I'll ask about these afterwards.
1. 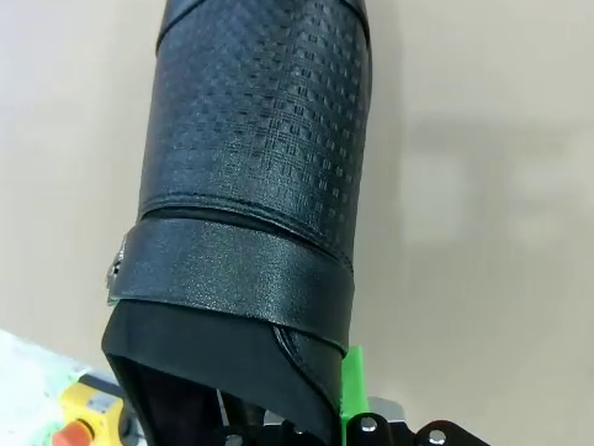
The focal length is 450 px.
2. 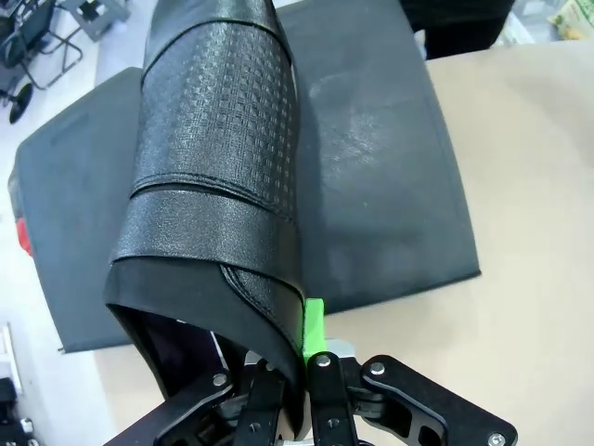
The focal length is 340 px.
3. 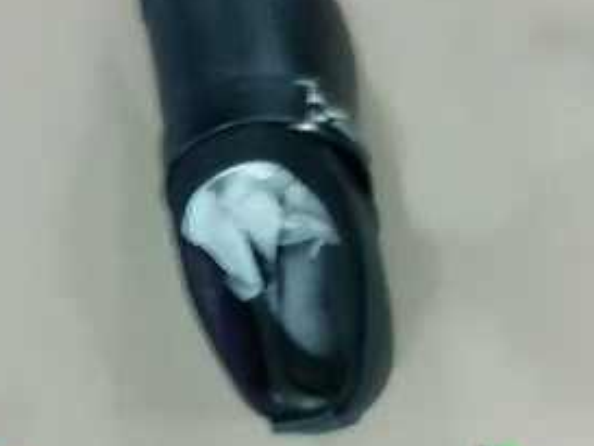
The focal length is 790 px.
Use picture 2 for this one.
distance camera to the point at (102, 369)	36 centimetres
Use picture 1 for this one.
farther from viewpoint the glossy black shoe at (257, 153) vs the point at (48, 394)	The point at (48, 394)
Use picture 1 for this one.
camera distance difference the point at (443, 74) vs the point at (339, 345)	9 centimetres
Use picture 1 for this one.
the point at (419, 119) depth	21 centimetres
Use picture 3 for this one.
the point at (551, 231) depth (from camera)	36 centimetres
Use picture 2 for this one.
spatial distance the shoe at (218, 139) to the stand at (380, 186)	16 centimetres
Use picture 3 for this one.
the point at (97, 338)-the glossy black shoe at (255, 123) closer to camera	The glossy black shoe at (255, 123)
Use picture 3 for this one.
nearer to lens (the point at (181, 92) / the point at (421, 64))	The point at (181, 92)
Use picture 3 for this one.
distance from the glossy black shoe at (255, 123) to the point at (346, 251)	6 centimetres
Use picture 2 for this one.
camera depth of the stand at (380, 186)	24 centimetres
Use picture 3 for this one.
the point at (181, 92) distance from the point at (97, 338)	15 centimetres
